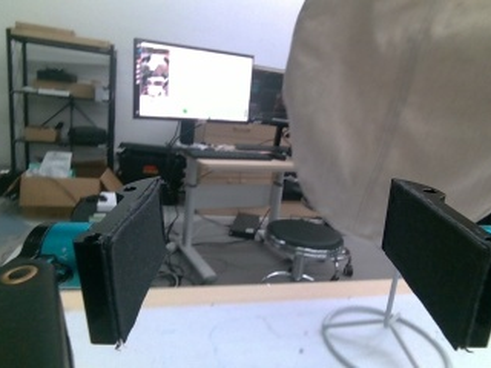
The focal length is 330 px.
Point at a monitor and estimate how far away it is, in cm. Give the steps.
Position in the image: (191, 80)
Opposite edges: (135, 78), (250, 83)
Size in pixels = √((250 - 135)² + (83 - 78)²) = 115 px
Real size ≈ 59.1 cm
Distance from the camera = focal length × real size / size in pixels = 330 × 59.1 / 115 = 169.6 cm
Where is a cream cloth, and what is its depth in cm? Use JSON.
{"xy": [425, 85], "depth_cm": 21.6}
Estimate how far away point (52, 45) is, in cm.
249.7
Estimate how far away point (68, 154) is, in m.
2.333
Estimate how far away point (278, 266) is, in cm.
201.4
